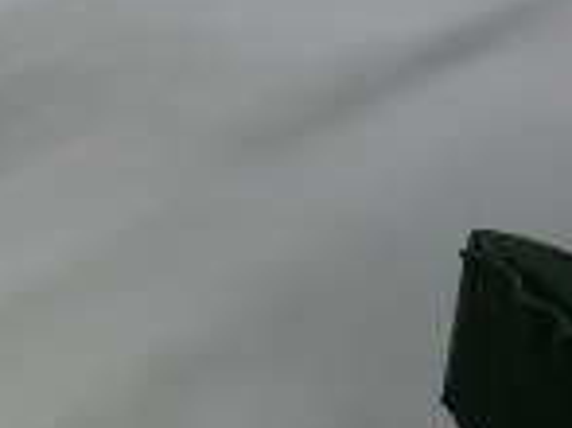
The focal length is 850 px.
Depth estimate for point x=165, y=332, please. Report lengths in mm. Use a full sentence.
In this image, the depth of point x=165, y=332 is roughly 224 millimeters.
Compare the depth of point x=243, y=391 and point x=309, y=99; which is closer to the camera? Use a full sentence.
Of point x=243, y=391 and point x=309, y=99, nearest the camera position is point x=243, y=391.
Pick the nearer of point x=371, y=60 and point x=227, y=204. Use a full sentence.
Of point x=371, y=60 and point x=227, y=204, nearest the camera position is point x=227, y=204.
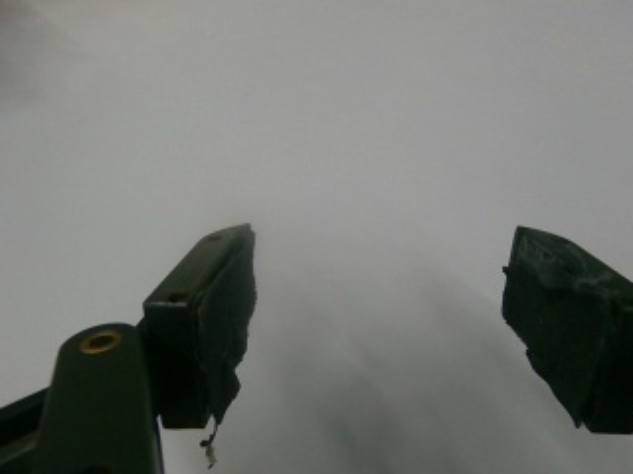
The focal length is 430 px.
Depth estimate for point x=8, y=188, please. Report lengths in mm. Use a full sentence.
In this image, the depth of point x=8, y=188 is roughly 201 millimeters.
Compare the depth of point x=135, y=311 and point x=141, y=50; which is closer to the camera? Use a full sentence.
Of point x=135, y=311 and point x=141, y=50, nearest the camera position is point x=135, y=311.
Pick the nearer of point x=232, y=311 and point x=493, y=237. Use a full sentence.
Of point x=232, y=311 and point x=493, y=237, nearest the camera position is point x=232, y=311.
